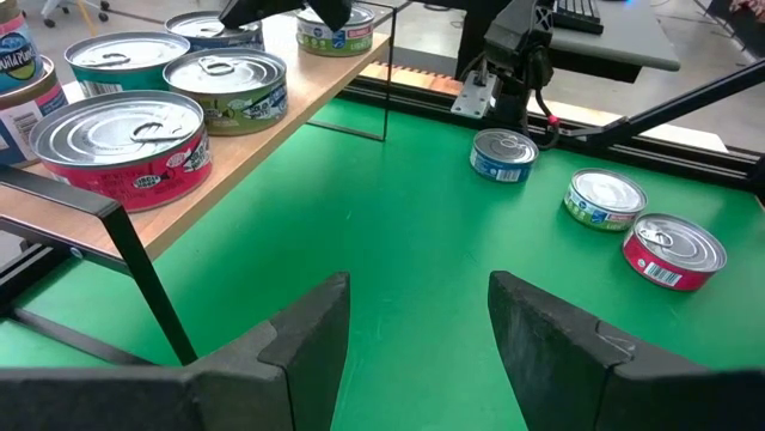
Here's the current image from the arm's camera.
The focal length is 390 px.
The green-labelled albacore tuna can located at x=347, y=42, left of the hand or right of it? left
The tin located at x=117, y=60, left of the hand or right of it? left
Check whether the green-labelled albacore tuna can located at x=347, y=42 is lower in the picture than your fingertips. no
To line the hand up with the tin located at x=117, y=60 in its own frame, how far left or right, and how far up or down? 211 millimetres to the left and 69 millimetres up
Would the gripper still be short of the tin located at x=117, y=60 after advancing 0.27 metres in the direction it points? no
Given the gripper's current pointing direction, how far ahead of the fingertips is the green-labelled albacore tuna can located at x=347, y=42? 335 millimetres
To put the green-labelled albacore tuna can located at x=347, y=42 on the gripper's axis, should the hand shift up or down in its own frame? up
